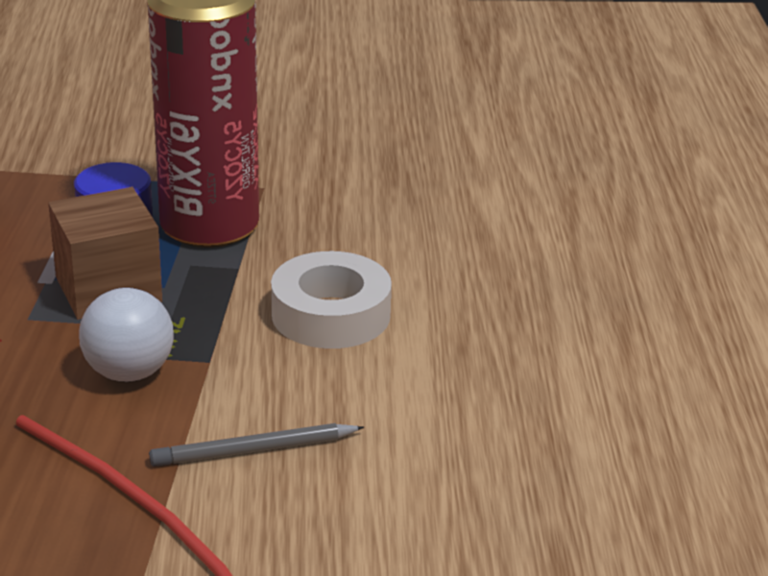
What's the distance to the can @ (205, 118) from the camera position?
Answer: Around 81.5 centimeters.
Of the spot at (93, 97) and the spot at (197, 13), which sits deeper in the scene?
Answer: The spot at (93, 97).
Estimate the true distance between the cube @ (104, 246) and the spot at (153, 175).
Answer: Around 14.7 centimeters.
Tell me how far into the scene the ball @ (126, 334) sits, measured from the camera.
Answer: Around 73.1 centimeters.
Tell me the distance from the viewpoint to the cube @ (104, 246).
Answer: Around 78.5 centimeters.
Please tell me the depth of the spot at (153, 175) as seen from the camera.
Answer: Around 92.5 centimeters.
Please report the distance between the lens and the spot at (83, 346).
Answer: Around 74.2 centimeters.
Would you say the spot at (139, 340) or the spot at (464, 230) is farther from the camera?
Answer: The spot at (464, 230).
